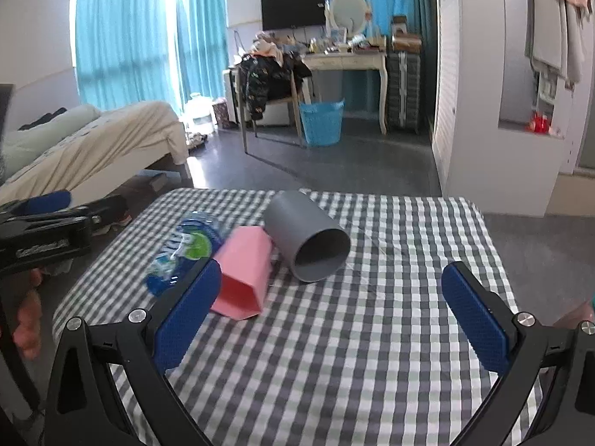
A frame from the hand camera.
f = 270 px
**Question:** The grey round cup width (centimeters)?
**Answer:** 6.3 cm.

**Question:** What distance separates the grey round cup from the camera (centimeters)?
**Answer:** 27.8 cm.

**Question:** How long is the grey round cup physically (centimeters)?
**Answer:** 11.2 cm.

